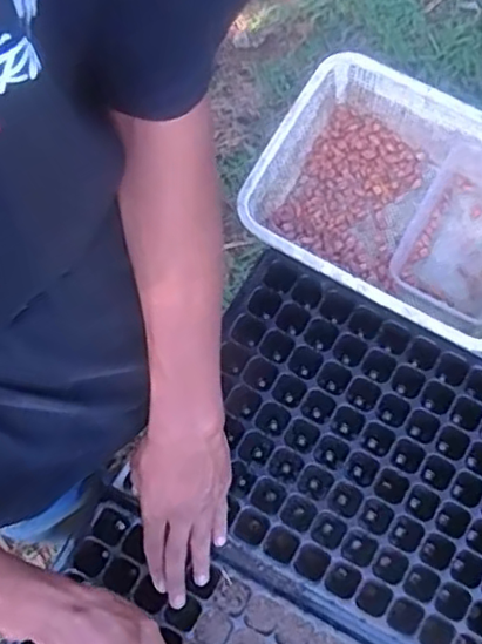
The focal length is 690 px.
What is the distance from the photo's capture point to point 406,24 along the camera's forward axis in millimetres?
1553

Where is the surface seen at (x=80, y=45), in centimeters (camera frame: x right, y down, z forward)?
(-7.0, -12.3, 32.6)

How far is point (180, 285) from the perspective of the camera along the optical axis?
443 millimetres

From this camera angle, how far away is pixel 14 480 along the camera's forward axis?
51.0cm

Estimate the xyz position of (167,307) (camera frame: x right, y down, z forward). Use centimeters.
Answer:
(-4.5, -0.8, 45.2)

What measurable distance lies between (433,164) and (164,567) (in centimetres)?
48.7

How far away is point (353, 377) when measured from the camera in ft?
2.125

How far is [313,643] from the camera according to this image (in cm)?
58.1

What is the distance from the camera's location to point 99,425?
1.702ft

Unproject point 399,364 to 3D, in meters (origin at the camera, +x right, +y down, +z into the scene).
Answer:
(0.153, 0.041, 0.644)

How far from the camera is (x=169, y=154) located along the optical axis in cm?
40.1

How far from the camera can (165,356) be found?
474mm

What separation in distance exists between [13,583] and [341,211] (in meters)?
0.466

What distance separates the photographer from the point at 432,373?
0.639 m
